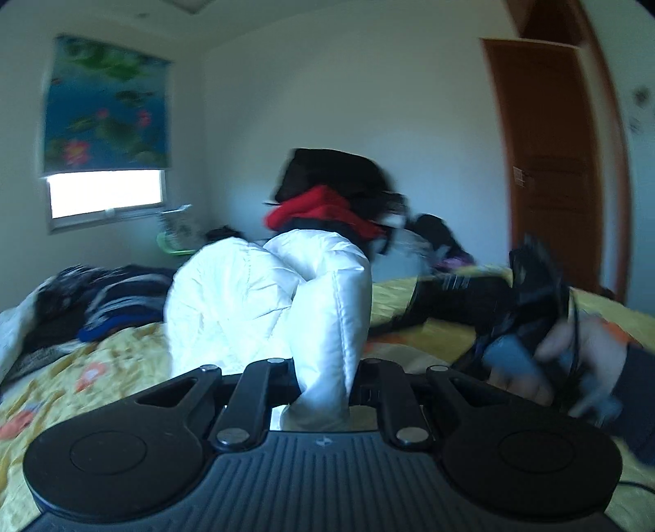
Input: Looking at this photo, what's the depth of the spot at (225, 45)? Reply in plain English.
Output: Close to 237 centimetres.
Input: Report the depth value at the spot at (321, 55). Reply in plain English.
Output: The spot at (321, 55) sits about 209 centimetres away.
Input: I'm wondering how far the spot at (235, 173) is from the spot at (428, 103). Reply in plain English.
Output: The distance is about 178 centimetres.
Input: From this vantage point, how far off is the spot at (179, 143)? Reply in plain English.
Output: Approximately 238 centimetres.
Input: Tell me: the spot at (225, 166) or the spot at (428, 103), which is nearer the camera? Reply in plain English.
Output: The spot at (428, 103) sits closer.
Input: Compute the norm of the vector from the spot at (225, 45) to the spot at (225, 166). Reply in plain English.
Output: Around 135 centimetres.
Input: Estimate how far from the lens the spot at (235, 173) is. Reply in plain English.
Output: Depth: 265 centimetres.
Input: Can you tell how far the spot at (191, 100) is from the camera? Reply in plain English.
Output: Its depth is about 245 centimetres.
